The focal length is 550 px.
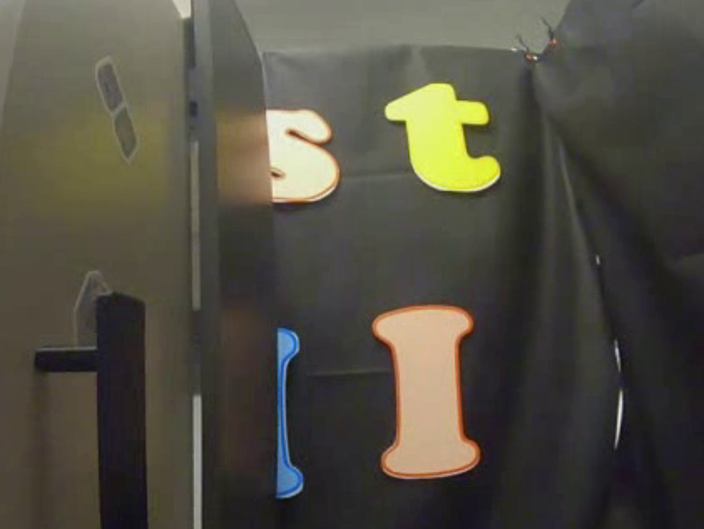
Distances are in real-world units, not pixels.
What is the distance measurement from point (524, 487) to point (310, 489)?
34.6cm

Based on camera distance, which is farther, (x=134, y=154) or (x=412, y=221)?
(x=412, y=221)

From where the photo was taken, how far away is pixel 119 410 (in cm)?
14.1

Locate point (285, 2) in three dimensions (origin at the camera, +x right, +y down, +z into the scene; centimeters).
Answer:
(-9.3, -70.0, 112.3)

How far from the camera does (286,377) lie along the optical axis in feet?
2.59

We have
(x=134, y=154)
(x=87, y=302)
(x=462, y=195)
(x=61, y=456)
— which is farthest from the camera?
(x=462, y=195)

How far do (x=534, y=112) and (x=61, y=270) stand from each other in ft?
3.21

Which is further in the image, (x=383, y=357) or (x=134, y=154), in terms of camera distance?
(x=383, y=357)

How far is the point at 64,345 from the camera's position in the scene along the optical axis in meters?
0.17

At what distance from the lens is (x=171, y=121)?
34.0 cm

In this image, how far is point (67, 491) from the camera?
0.498 feet

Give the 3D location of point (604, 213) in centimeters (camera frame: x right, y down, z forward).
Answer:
(40.9, -11.3, 79.6)

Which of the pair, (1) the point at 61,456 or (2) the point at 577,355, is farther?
(2) the point at 577,355

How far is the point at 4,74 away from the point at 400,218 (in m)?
0.77

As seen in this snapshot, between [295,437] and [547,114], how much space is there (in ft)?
2.63

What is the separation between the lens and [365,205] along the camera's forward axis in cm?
89.7

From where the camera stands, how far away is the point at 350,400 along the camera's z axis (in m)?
0.79

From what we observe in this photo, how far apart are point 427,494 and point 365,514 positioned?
103 millimetres

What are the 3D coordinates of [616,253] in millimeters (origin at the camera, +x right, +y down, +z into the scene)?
(418, -44, 774)

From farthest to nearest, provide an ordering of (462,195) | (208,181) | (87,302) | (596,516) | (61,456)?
1. (462,195)
2. (596,516)
3. (208,181)
4. (87,302)
5. (61,456)

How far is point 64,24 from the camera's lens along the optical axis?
0.616 ft

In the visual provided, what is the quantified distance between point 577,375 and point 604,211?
289 mm

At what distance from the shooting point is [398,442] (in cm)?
77.7
